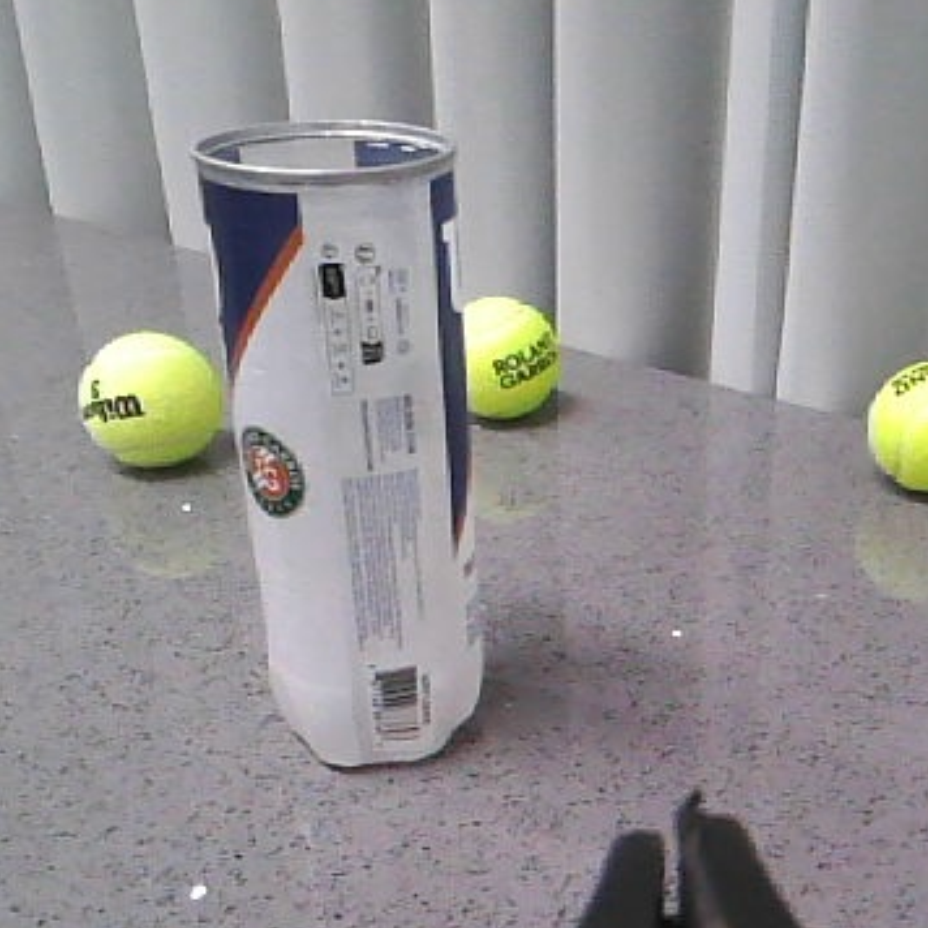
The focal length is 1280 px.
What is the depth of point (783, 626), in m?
0.54
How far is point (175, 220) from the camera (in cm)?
99.5
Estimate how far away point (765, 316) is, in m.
0.76
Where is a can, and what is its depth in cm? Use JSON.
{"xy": [332, 215], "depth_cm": 35.0}
